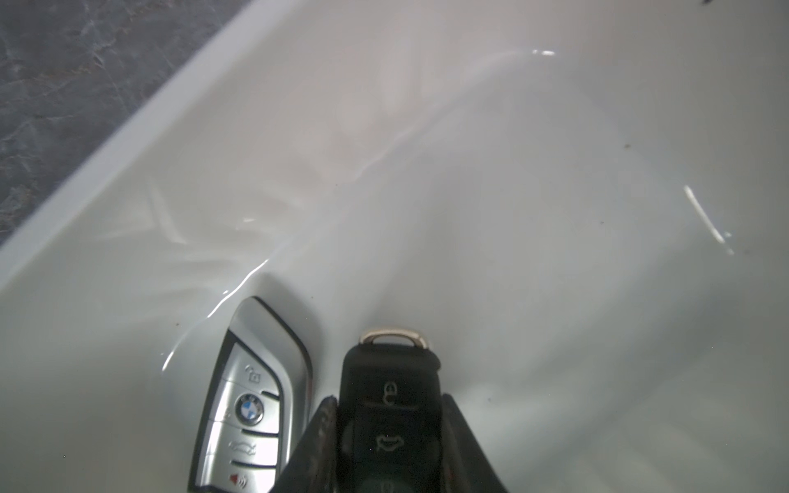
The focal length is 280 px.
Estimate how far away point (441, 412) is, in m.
0.084
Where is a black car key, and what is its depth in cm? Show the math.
Position in the image: (384, 367)
Edges: (337, 410), (441, 410)
Apparent size = 441 - 337 = 104 px
Actual size ~ 3.1 cm
Distance from the camera = focal length * actual size / apparent size = 280 * 3.1 / 104 = 8.3 cm
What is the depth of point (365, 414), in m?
0.081
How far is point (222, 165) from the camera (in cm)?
11.6
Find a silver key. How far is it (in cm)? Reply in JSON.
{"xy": [252, 397], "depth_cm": 10.4}
